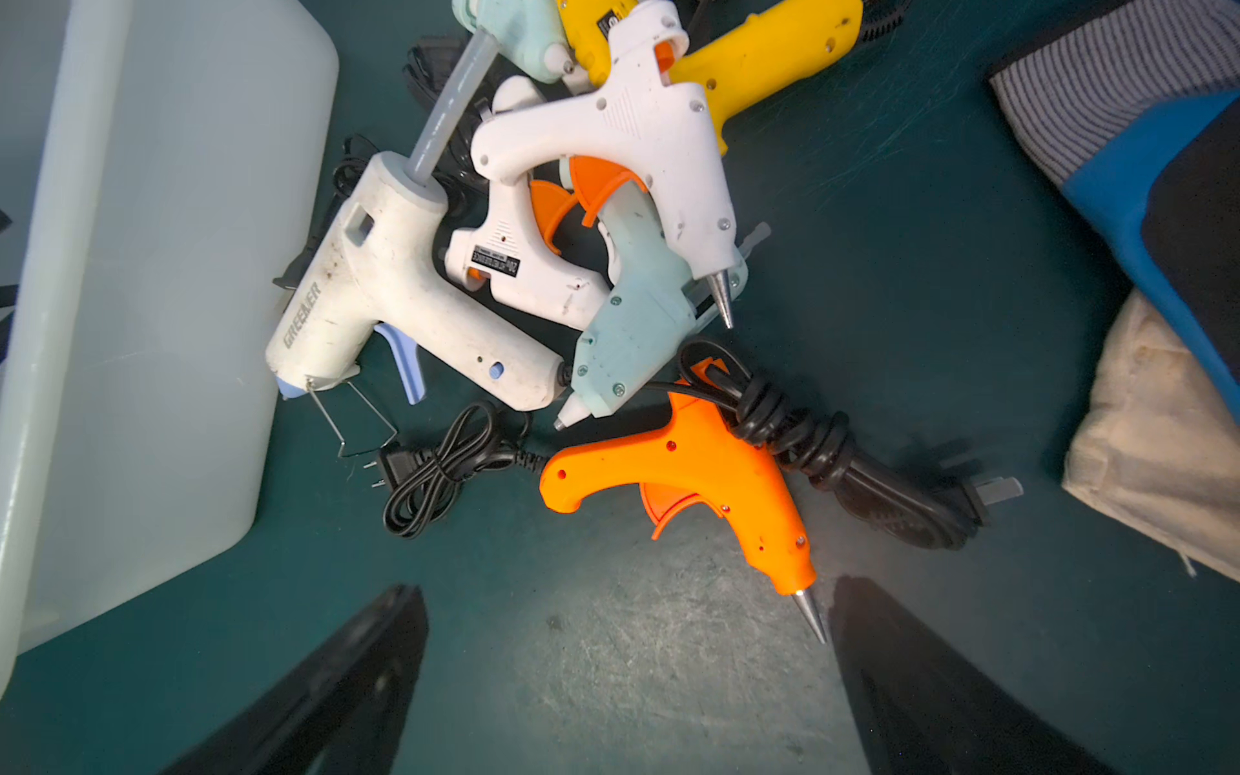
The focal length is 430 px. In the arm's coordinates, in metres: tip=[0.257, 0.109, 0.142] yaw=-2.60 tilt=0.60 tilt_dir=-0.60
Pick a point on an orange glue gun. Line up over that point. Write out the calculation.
Orange glue gun: at (692, 470)
Where the gripper would land: (691, 499)
Offset right in the picture ≈ 0.002 m
Offset up in the picture ≈ 0.014 m
Picture right, in the arm's axes = (cos(yaw), sin(yaw)) = (cos(-2.60), sin(-2.60)) = (-0.857, -0.516)
Picture up, in the arm's axes = (-sin(yaw), cos(yaw)) = (0.516, -0.857)
Move = offset right × picture right + offset up × picture up = 0.002 × (-0.857, -0.516) + 0.014 × (0.516, -0.857) = (0.006, -0.013) m
Target = tip + move = (0.257, 0.109) + (0.006, -0.013) = (0.263, 0.096) m
Distance to move = √(0.006² + (-0.013)²) = 0.014 m
Already lined up (within 0.02 m)? 0.014 < 0.02, so yes
